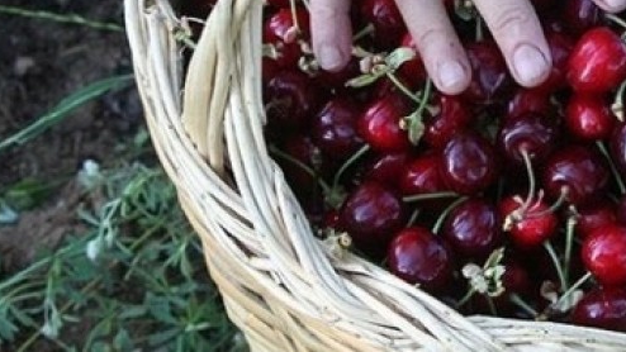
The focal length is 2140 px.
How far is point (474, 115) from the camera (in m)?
0.802
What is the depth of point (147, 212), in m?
1.007
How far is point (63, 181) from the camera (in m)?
1.047
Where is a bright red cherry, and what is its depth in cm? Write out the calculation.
Position in the image: (598, 61)
Endpoints: (574, 89), (620, 37)
Span in pixels = sqrt((620 - 574)^2 + (89 - 37)^2) = 69 px
True span ≈ 2.5 cm
Distance from the camera = focal length * true span / span in pixels = 2140 * 2.5 / 69 = 77.5 cm
